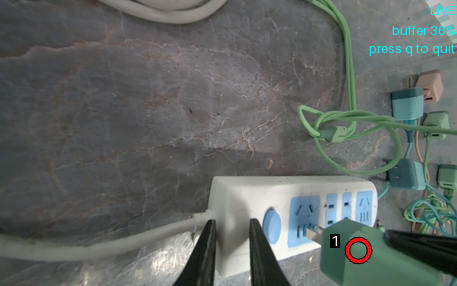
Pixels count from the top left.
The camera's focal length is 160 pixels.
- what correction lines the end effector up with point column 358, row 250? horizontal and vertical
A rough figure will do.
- It needs 0.07 m to the right and 0.00 m down.
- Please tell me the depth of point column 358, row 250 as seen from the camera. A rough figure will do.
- About 0.08 m.
